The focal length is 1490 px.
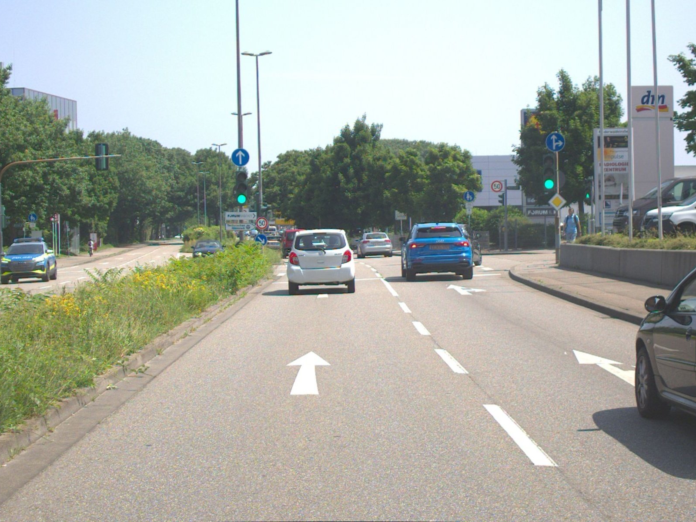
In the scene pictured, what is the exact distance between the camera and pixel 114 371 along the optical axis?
524 inches

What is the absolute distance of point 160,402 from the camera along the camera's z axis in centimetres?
1325

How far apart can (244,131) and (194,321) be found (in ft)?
87.0

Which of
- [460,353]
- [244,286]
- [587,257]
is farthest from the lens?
[587,257]

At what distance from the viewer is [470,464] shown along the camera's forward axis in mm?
9701

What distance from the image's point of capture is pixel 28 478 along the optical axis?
9.32m

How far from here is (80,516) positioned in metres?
7.97

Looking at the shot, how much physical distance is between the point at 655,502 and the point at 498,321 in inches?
629

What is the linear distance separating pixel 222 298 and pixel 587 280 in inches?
448

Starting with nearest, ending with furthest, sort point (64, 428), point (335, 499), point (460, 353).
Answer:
point (335, 499), point (64, 428), point (460, 353)

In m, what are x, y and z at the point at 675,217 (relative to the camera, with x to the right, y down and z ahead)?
(7.67, -1.02, 34.99)

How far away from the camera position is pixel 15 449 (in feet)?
32.1

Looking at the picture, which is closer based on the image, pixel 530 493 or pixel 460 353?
pixel 530 493

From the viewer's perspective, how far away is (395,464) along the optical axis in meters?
9.75

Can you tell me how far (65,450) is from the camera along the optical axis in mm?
10389

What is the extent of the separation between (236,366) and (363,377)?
1.83m

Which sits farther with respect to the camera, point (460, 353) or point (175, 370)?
point (460, 353)

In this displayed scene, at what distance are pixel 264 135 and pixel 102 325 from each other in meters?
33.7

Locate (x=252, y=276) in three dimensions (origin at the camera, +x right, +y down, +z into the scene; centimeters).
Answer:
(-214, 35, 3362)

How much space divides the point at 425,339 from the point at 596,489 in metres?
11.9

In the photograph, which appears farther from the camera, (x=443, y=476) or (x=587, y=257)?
(x=587, y=257)

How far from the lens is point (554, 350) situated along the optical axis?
18755mm

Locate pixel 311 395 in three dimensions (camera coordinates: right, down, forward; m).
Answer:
(-0.34, 1.23, 13.76)
